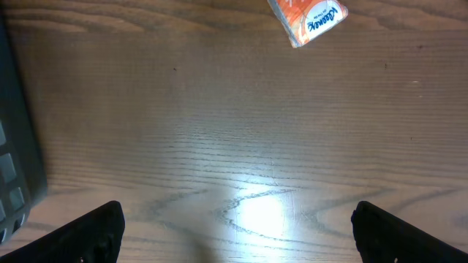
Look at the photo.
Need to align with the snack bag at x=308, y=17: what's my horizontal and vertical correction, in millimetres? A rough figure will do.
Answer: The sideways and vertical offset from the gripper's axis to the snack bag at x=308, y=17 is 66 millimeters right and 72 millimeters up.
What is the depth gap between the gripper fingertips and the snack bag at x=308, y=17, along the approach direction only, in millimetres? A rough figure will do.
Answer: The remaining forward travel before the fingers are even with the snack bag at x=308, y=17 is 166 millimeters.
